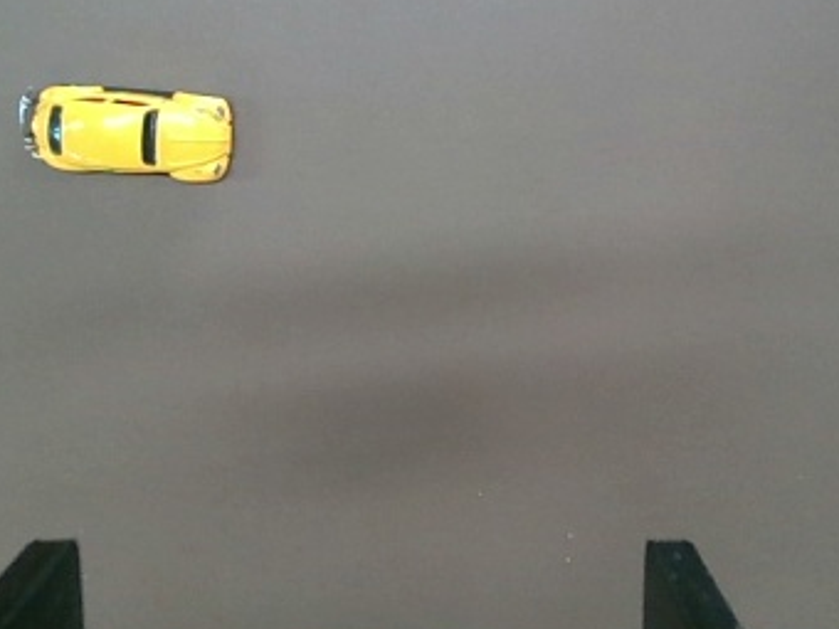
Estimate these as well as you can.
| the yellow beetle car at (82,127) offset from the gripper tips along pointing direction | 34.5 centimetres. |
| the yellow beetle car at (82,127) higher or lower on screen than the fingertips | Higher. |
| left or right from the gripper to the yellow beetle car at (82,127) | Left. |
